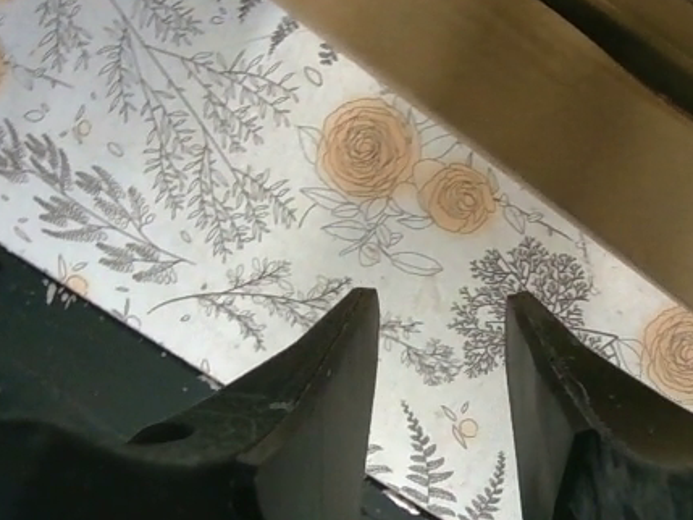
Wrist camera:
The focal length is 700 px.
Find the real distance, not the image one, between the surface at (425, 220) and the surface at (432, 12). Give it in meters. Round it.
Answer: 0.14 m
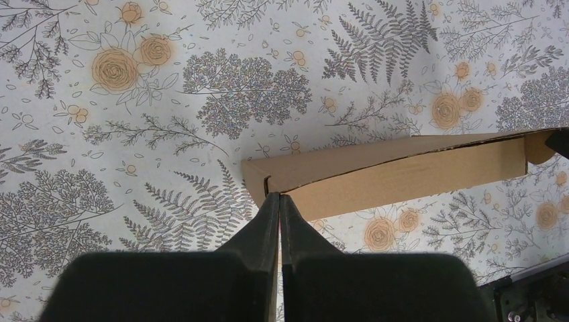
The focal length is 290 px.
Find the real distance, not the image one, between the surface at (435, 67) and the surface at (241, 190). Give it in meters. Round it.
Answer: 0.27 m
